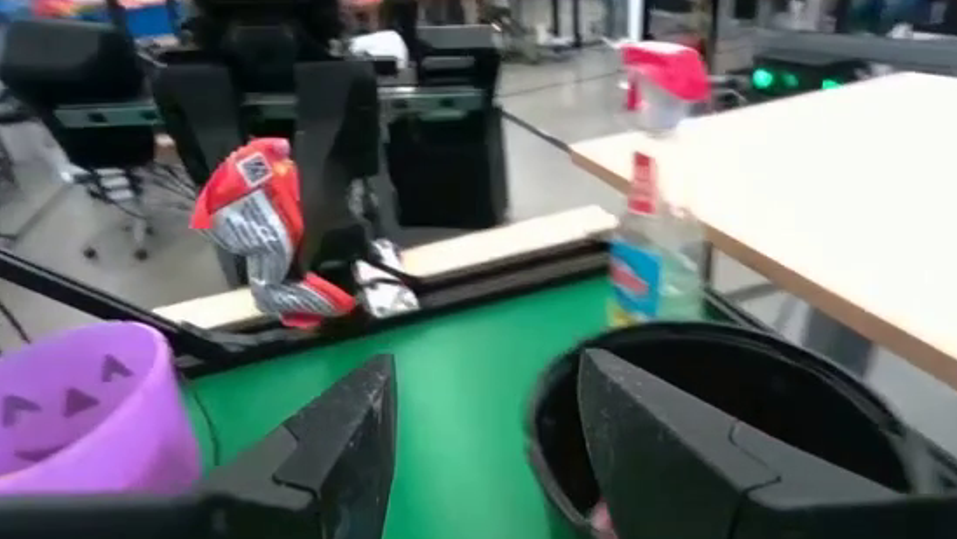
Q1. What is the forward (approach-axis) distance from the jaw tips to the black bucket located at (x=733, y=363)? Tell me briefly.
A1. Looks like 21.0cm.

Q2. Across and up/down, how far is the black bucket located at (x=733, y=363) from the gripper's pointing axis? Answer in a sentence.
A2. You'd move 17.3cm to the right and 10.9cm down.

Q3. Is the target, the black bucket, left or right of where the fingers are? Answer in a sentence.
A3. That's right.

